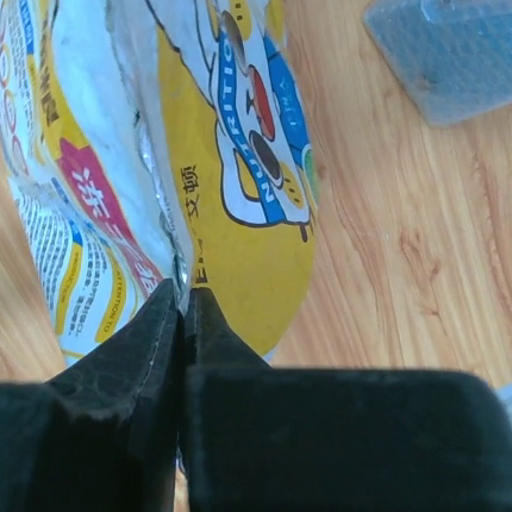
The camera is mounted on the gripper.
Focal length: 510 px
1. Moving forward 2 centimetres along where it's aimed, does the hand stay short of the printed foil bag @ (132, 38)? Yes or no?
yes
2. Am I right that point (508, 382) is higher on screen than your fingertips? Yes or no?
no
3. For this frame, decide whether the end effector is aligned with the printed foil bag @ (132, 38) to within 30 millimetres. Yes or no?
no
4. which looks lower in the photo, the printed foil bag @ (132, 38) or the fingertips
the fingertips
